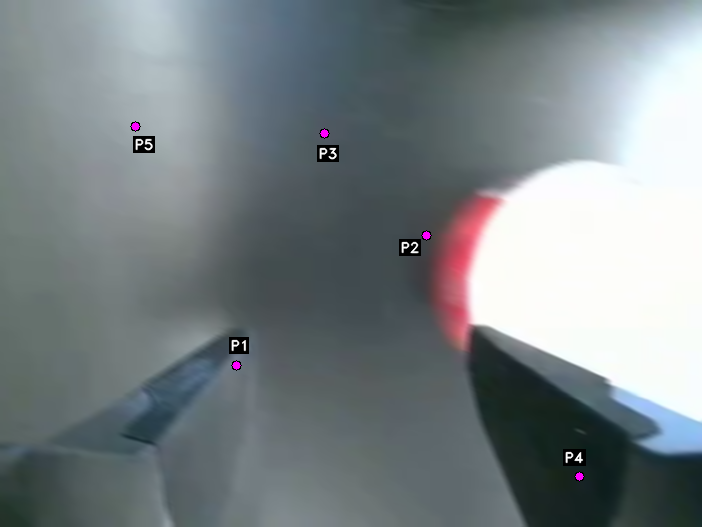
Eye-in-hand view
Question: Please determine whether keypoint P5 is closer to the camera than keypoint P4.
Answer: No

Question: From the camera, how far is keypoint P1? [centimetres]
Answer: It's about 8.7 cm away.

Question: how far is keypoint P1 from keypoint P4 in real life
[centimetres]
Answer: Approximately 5.8 cm.

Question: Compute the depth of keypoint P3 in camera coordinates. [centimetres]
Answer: Roughly 17.7 cm.

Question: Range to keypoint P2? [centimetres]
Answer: The camera is 19.0 cm from keypoint P2.

